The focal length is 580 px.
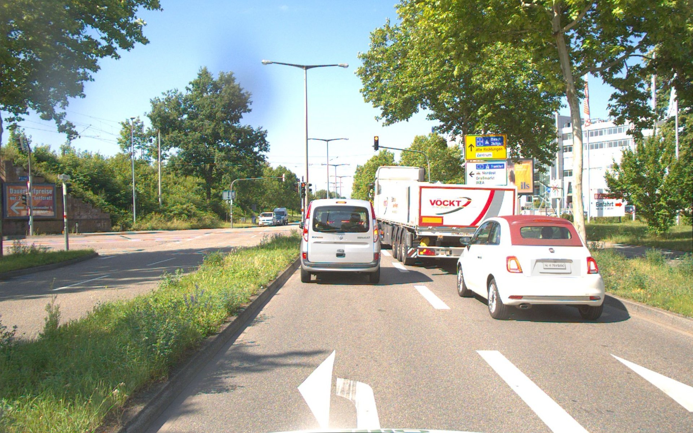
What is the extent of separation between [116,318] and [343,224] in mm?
6383

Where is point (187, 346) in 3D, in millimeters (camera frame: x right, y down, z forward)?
(-1570, 1218, 5562)

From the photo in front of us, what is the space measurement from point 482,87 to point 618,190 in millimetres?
9084

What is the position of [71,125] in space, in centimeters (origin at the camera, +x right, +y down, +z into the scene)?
(-1121, -332, 2330)

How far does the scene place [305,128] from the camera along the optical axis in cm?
3595

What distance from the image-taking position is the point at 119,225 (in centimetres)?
5382

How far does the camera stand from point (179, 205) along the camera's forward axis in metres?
61.7

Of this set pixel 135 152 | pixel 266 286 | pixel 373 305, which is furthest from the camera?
pixel 135 152

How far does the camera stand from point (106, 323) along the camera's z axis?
6.98 metres

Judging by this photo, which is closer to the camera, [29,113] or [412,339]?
[412,339]

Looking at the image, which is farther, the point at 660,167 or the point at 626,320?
the point at 660,167

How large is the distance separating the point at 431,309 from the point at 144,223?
5151 centimetres

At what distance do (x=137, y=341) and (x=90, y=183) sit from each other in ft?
182

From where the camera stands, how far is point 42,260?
62.3 feet

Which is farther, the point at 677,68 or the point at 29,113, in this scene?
the point at 29,113

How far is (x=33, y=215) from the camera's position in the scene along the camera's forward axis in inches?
1692

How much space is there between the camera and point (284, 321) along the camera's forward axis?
8.10 m

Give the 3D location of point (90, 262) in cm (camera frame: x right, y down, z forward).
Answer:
(-941, 171, 2096)

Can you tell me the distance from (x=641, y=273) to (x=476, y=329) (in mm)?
7107

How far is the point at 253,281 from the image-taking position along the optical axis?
10740 millimetres

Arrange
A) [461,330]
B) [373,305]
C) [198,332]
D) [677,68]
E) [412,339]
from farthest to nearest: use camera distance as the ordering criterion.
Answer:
[677,68] → [373,305] → [461,330] → [412,339] → [198,332]

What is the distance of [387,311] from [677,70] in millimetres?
12542

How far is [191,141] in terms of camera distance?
79261mm
